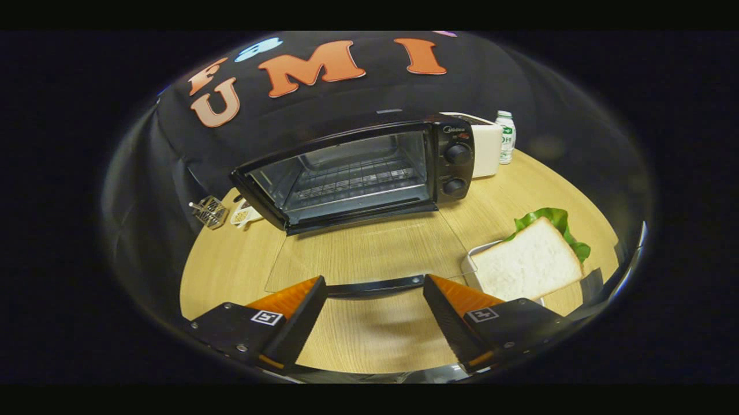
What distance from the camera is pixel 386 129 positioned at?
0.220 m

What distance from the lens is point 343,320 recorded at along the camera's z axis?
0.757 ft

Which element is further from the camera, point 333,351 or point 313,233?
point 313,233

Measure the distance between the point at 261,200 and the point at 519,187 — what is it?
549 mm

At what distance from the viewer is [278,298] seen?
0.103 metres

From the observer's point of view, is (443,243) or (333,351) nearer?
(333,351)

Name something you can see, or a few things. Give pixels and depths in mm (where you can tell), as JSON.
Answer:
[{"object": "toaster oven", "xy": [353, 172]}, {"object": "wooden table", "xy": [231, 270], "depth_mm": 342}, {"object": "lettuce leaf", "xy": [552, 215]}, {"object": "white tray", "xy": [469, 262], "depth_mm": 214}, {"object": "white appliance", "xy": [488, 150], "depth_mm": 337}]

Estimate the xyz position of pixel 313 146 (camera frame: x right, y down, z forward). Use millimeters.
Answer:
(-81, -104, 227)

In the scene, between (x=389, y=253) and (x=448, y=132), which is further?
(x=389, y=253)

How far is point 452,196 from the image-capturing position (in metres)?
0.321

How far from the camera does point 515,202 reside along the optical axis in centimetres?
32.0

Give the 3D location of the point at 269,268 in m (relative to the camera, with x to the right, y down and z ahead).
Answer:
(-0.212, 0.124, 0.328)

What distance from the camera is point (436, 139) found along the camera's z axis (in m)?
0.233

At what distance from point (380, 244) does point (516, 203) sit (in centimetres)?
30.2

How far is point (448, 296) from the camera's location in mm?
105

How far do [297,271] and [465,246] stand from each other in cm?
29.7

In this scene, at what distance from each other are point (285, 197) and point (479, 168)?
0.432 meters

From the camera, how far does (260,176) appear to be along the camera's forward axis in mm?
278
